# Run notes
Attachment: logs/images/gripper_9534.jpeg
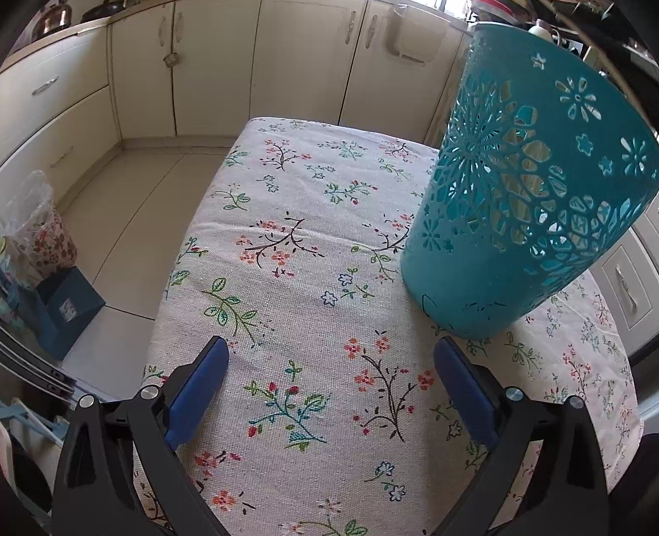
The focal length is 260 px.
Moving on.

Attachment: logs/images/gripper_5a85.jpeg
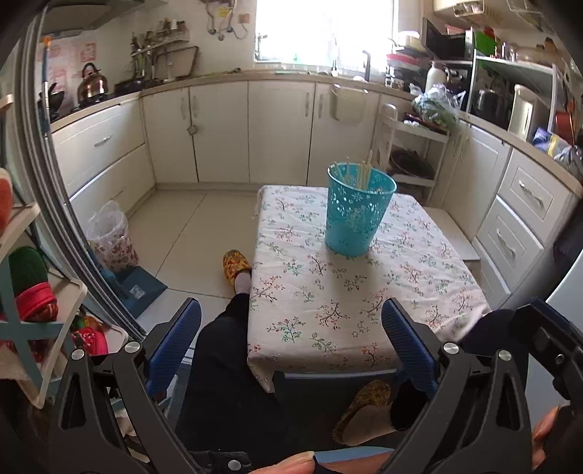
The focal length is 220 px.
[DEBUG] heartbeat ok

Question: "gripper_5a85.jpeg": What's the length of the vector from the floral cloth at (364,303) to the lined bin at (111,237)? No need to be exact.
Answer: The distance is about 966mm.

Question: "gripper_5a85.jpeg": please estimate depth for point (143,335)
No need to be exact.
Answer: Point (143,335) sits about 657mm away.

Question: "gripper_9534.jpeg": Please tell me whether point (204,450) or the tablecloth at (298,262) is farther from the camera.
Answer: I think the tablecloth at (298,262).

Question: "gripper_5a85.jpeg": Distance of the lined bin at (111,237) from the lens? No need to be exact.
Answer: That's 730mm.

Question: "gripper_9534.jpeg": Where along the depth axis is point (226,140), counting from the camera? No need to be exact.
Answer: 988mm from the camera.

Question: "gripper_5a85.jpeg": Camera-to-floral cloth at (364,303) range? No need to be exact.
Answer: Around 363mm.

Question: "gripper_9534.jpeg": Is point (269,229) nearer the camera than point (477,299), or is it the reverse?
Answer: Point (477,299) sits closer.

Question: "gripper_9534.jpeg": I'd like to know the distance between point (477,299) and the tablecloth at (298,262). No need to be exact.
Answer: roughly 106mm

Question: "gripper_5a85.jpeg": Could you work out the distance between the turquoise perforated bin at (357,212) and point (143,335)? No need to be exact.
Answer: Around 838mm.

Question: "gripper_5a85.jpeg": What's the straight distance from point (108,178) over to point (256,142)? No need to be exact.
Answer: 912mm

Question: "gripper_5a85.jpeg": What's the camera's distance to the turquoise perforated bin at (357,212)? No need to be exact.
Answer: I'd say 379mm.

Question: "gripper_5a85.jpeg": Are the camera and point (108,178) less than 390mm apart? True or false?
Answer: False

